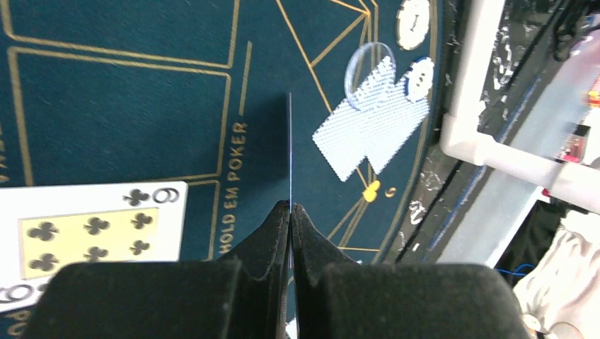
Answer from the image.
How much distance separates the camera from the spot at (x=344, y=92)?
0.225 m

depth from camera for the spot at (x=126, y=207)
0.159 m

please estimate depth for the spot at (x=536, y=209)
1.010 m

